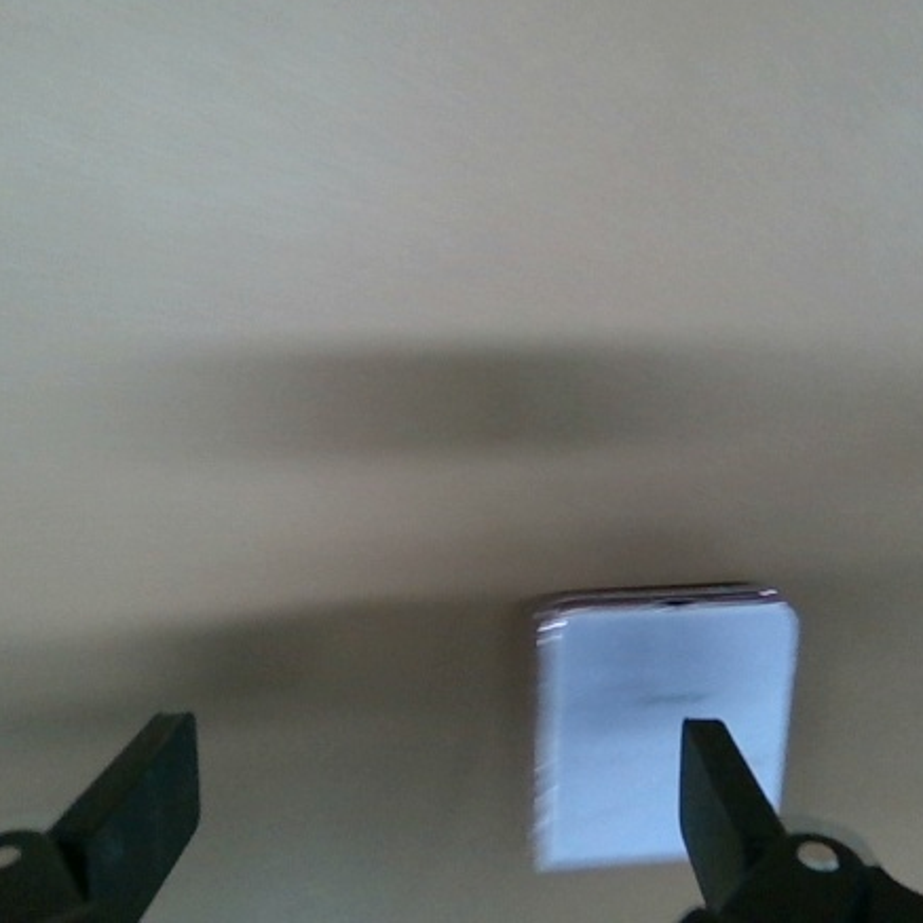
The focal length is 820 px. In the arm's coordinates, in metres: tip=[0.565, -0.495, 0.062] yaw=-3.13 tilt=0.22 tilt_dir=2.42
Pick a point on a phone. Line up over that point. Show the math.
Phone: pixel (634, 660)
Spot straight below the gripper: (413, 585)
Offset right in the picture ~ 0.059 m
Offset up in the picture ~ -0.019 m
Picture right, in the arm's axes = (cos(yaw), sin(yaw)) = (cos(-3.13), sin(-3.13)) = (-1.000, -0.012)
Picture up, in the arm's axes = (-sin(yaw), cos(yaw)) = (0.012, -1.000)
Move = offset right * picture right + offset up * picture up = 0.059 * (-1.000, -0.012) + (-0.019) * (0.012, -1.000) = (-0.059, 0.018) m
Goal = tip + move = (0.565, -0.495) + (-0.059, 0.018) = (0.506, -0.477) m
Distance to move = sqrt((-0.059)**2 + 0.018**2) = 0.062 m
Lined up before moving (within 0.02 m)? 0.062 >= 0.02, so no
